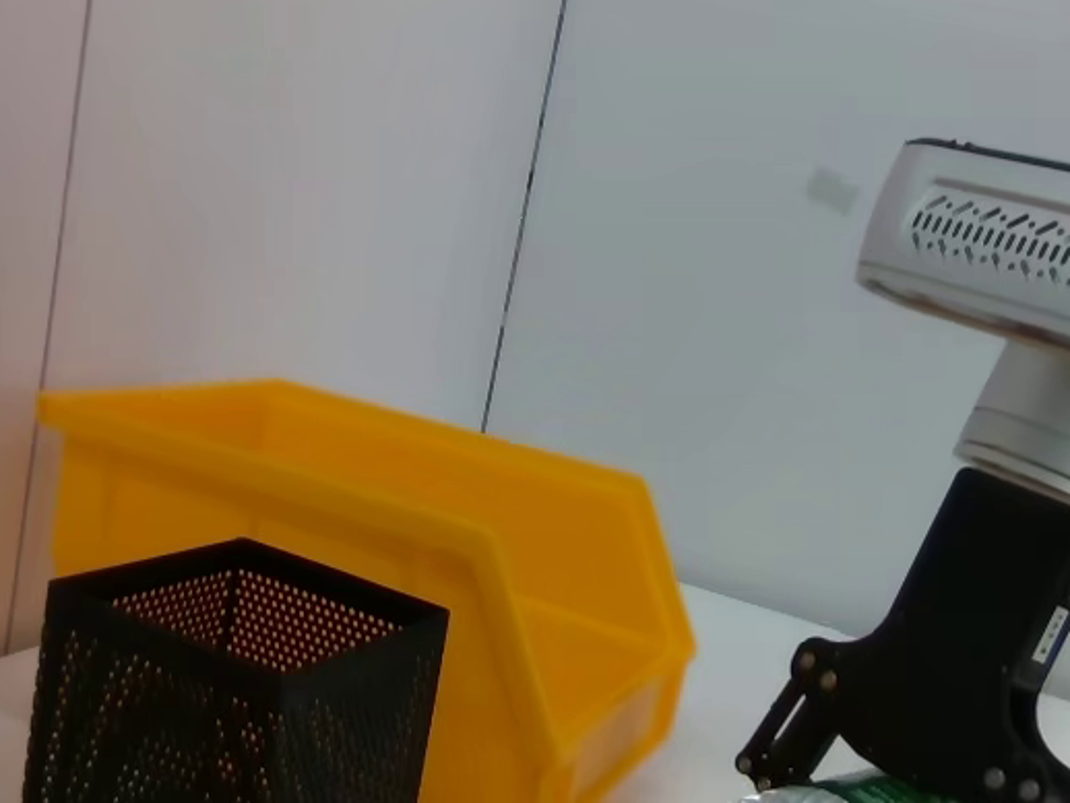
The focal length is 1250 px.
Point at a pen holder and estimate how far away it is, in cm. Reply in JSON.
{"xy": [224, 744], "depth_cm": 27.2}
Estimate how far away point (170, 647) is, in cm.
27.7
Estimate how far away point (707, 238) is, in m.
0.799
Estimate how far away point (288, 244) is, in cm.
62.7
